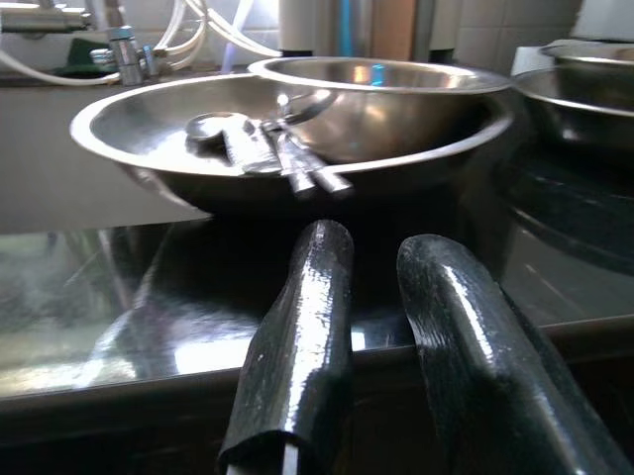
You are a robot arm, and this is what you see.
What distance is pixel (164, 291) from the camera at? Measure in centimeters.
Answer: It's about 12.5 centimeters away.
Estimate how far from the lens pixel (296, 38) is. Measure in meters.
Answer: About 0.440 meters from the camera.
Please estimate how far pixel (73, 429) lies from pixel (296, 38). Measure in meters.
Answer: Best guess: 0.433 meters.
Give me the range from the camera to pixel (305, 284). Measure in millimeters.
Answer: Roughly 71 millimeters.
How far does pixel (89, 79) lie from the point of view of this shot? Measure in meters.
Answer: 0.477 meters from the camera.
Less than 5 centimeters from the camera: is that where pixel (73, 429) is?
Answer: Nope.
